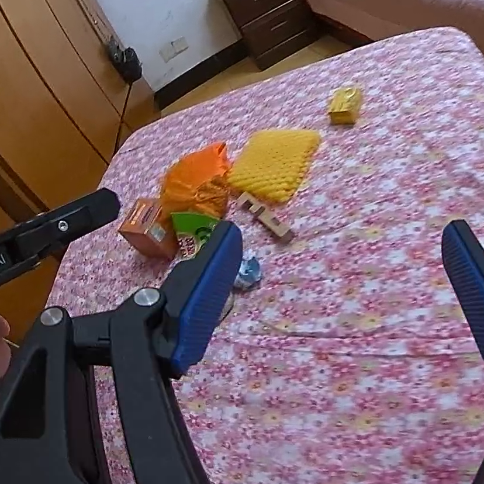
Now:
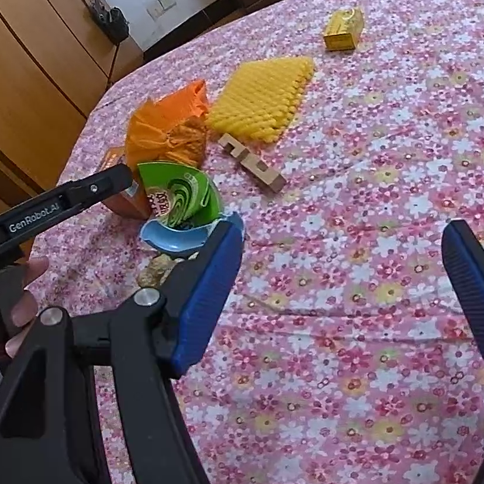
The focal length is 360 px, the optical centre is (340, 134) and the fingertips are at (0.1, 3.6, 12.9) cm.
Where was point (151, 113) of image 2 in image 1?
[182, 171]
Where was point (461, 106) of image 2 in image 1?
[436, 179]
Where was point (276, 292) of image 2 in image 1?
[285, 319]
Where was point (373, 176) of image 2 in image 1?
[364, 234]
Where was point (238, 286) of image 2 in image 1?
[255, 314]
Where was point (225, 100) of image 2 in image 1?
[244, 162]
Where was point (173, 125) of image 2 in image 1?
[201, 182]
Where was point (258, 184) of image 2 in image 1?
[272, 235]
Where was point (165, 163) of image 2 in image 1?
[193, 214]
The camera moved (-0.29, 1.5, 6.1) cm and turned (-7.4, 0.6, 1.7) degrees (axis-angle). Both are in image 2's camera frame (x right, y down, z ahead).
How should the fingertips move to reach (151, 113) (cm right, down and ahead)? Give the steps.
Same point in image 1: (182, 171)
Lens distortion: too large to triangulate
Depth by eye ≈ 25.0 cm
Right of the camera ≈ -14.6 cm
Down from the camera ≈ -1.6 cm
Offset = (right, down, depth) − fingertips = (-14.6, -1.6, 25.0) − (0.1, 3.6, 12.9) = (-14.7, -5.2, 12.1) cm
Between the fingers? no
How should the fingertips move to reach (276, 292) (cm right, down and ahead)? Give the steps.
Same point in image 1: (285, 319)
Lens distortion: too large to triangulate
Depth by eye ≈ 17.9 cm
Right of the camera ≈ -3.5 cm
Down from the camera ≈ 8.6 cm
Offset = (right, down, depth) − fingertips = (-3.5, 8.6, 17.9) − (0.1, 3.6, 12.9) = (-3.6, 5.0, 5.0) cm
Between the fingers? no
